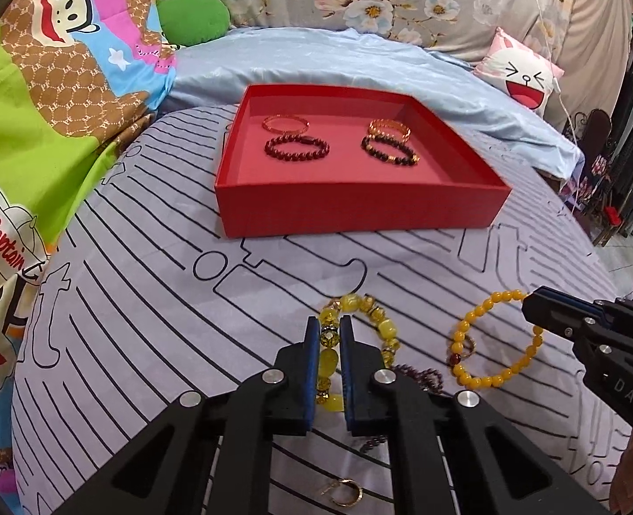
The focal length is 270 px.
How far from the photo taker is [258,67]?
16.17 inches

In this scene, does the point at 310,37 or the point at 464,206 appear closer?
the point at 464,206

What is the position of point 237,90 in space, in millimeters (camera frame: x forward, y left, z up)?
(417, 151, 308)

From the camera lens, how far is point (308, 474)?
106 mm

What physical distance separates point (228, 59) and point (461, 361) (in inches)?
25.98

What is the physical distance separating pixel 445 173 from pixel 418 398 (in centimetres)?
28.2

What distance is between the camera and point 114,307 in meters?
0.149

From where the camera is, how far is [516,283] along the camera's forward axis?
190 millimetres

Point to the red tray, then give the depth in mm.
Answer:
[359,207], 186 mm

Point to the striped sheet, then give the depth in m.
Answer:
[152, 320], 0.149 m

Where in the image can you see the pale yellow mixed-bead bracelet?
(374, 315)

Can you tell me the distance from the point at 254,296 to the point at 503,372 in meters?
0.179

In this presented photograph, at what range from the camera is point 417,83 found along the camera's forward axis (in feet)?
1.526

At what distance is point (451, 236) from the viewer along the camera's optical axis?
215mm

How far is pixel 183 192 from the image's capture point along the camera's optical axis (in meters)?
0.227

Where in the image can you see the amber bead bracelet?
(495,342)

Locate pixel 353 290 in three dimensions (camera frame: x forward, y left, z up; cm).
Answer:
(17.7, -2.4, -2.2)

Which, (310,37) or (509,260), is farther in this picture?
(310,37)

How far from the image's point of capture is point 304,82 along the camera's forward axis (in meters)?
0.424

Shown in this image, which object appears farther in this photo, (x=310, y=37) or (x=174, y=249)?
(x=310, y=37)

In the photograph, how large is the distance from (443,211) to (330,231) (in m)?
0.093
